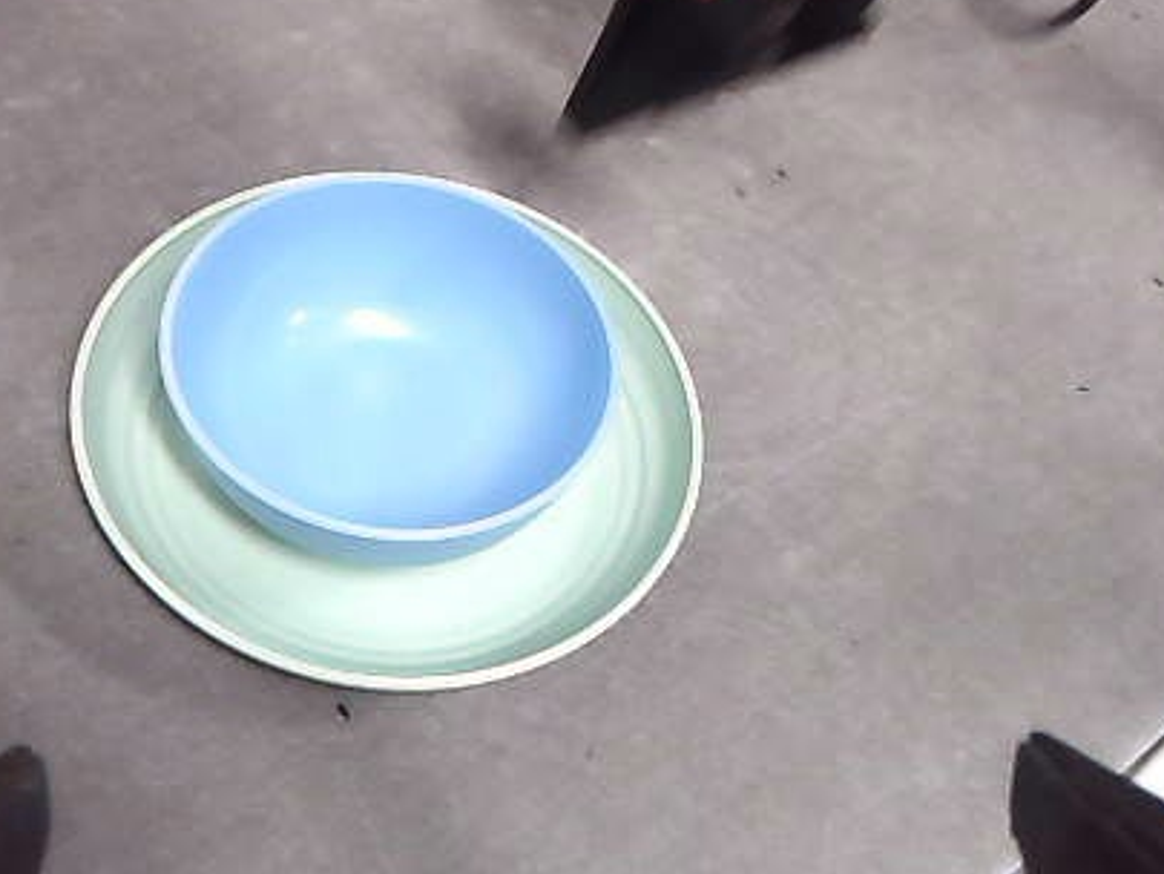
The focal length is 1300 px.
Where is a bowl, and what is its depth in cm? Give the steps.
Position in the image: (383, 355)
Endpoints: (162, 369), (613, 369)
Apparent span = 613 − 162 = 451 px
Real span ≈ 14.0 cm
Depth = focal length × real span ÷ apparent span = 1300 × 14.0 ÷ 451 = 40.4 cm
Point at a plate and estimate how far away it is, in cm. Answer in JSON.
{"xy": [492, 613], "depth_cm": 39.9}
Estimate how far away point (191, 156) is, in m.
0.492
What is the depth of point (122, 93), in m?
0.503
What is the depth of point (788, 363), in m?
0.489
